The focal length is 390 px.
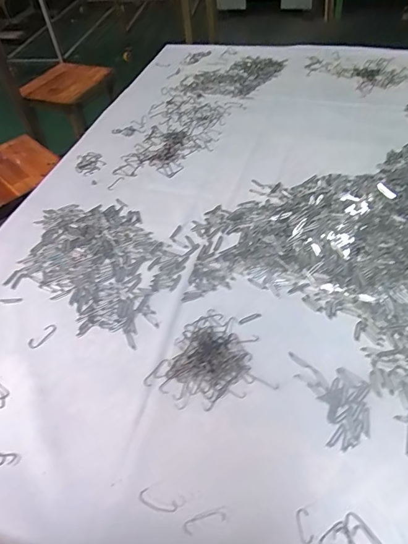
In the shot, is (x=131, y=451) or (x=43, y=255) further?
(x=43, y=255)

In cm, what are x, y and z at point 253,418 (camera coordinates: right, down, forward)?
(5.7, 16.8, 45.4)

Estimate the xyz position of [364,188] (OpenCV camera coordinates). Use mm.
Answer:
(257, -134, 633)

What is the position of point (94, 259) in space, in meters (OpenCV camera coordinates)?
(-0.177, -0.020, 0.638)

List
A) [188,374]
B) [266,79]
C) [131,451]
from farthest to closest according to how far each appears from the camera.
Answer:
[266,79] > [188,374] > [131,451]

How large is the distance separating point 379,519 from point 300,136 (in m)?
0.669

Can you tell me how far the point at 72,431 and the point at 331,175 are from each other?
0.586 m

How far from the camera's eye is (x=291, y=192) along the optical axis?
0.704 meters

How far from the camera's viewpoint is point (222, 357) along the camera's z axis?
0.501 m

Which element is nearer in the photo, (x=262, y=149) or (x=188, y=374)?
(x=188, y=374)

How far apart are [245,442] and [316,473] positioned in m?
0.078

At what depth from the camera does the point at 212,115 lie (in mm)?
903

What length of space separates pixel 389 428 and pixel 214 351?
215mm

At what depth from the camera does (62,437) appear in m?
0.458

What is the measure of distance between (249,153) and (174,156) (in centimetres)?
15.4

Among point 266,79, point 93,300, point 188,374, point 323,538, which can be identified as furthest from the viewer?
point 266,79

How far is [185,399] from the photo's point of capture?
0.475 m

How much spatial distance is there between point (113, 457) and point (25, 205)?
20.42 inches

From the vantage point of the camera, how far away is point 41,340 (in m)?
0.547

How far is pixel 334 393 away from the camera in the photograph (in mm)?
466

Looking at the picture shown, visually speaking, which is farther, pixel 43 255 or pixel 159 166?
pixel 159 166

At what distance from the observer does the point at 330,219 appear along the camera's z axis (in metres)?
0.610

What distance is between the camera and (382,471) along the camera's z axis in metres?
0.406
